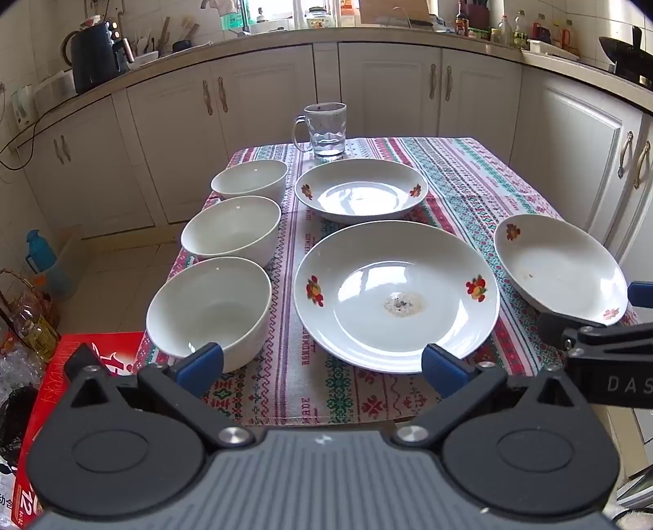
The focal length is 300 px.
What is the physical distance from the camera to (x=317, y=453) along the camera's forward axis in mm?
54

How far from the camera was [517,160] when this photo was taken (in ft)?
3.476

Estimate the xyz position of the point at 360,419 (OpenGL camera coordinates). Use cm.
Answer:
(2.7, -10.5, -20.2)

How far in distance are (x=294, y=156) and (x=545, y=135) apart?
96.7 cm

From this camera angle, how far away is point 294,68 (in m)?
0.891

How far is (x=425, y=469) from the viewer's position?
0.047 meters

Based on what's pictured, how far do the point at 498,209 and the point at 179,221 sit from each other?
51.94 inches

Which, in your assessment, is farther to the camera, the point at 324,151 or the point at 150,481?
the point at 324,151

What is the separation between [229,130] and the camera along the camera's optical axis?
104.1 centimetres

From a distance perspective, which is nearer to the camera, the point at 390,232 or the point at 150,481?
the point at 150,481

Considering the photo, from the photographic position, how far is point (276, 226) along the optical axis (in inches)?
11.77

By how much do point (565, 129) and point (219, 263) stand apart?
1.132 metres

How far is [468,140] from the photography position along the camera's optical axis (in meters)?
0.602

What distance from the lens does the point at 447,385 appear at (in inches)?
4.11

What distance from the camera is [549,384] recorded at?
7.0cm

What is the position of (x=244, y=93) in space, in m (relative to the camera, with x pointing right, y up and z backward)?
(-0.287, 0.663, -0.943)

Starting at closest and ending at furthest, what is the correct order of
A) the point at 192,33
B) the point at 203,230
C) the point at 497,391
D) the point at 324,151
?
the point at 497,391 → the point at 203,230 → the point at 324,151 → the point at 192,33

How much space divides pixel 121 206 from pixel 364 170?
1.303 meters

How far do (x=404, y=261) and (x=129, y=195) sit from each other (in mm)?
1371

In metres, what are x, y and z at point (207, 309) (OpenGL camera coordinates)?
(-0.107, -0.032, -0.268)

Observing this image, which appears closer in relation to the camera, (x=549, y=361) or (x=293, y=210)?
(x=549, y=361)

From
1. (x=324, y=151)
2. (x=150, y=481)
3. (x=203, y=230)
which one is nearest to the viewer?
(x=150, y=481)

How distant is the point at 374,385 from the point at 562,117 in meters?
1.111
